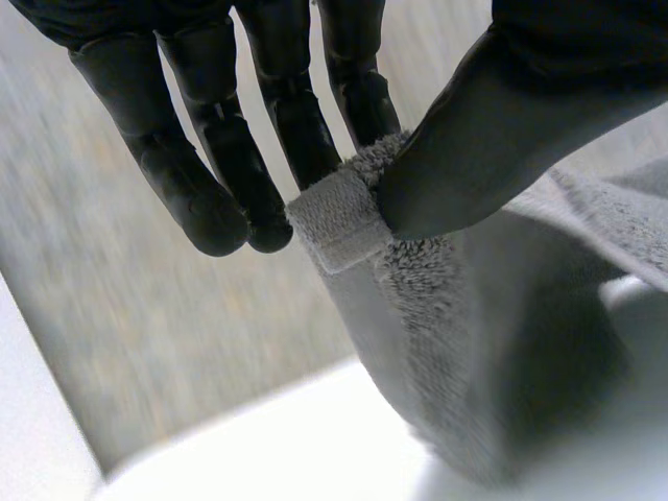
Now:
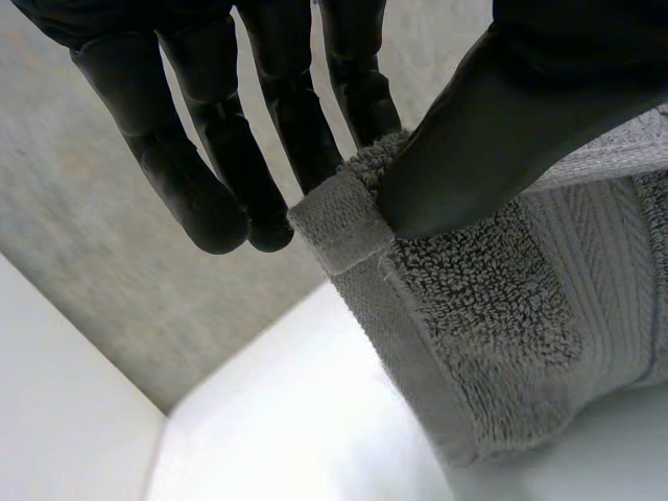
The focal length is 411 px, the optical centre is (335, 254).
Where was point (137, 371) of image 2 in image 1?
[90, 409]
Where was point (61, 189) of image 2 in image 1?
[74, 173]
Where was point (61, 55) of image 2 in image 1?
hidden
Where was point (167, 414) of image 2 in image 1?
[105, 474]
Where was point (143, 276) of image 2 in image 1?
[134, 298]
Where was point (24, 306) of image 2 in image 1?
out of view
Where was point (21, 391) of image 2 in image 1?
out of view
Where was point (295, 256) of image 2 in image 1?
[318, 323]
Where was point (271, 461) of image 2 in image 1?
out of view
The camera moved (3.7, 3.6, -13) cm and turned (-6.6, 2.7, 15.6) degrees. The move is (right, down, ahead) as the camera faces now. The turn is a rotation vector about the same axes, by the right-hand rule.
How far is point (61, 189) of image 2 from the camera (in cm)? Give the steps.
Same point in image 1: (74, 173)
Lens distortion: small
Corrected for the turn = (74, 173) rotated by (6.6, -2.7, -15.6) degrees = (21, 200)
Parallax in x = 21 − 61 = -40 px
Pixels from centre = 21 − 335 = -314 px
Depth = (focal length × move right − pixels from centre × move ahead) / parallax = (411 × 3.7 − (-314) × (-13)) / (-40) = (1520.7 − 4082) / (-40) = -2561.3 / (-40) = 64.0 cm
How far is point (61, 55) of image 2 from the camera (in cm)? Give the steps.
Same point in image 1: hidden, so can't triangulate
Depth by eye ≈ 61.8 cm
